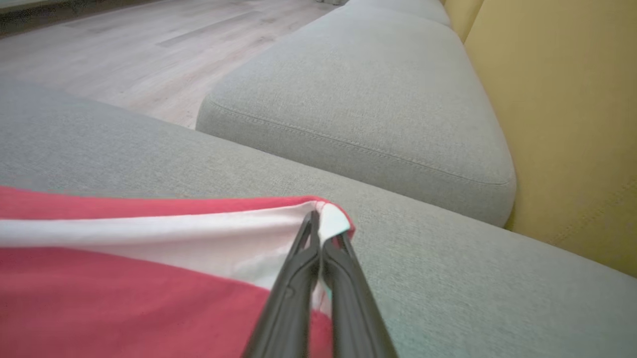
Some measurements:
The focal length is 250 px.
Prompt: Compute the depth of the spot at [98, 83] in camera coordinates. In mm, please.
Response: I'd say 1047 mm.

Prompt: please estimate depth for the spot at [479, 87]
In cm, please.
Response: Close to 57.0 cm.

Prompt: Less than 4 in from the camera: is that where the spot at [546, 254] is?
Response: no

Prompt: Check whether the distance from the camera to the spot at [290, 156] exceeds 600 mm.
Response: no

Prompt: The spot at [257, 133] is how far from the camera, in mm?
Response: Approximately 387 mm.

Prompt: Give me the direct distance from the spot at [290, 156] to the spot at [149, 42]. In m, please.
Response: 1.672 m

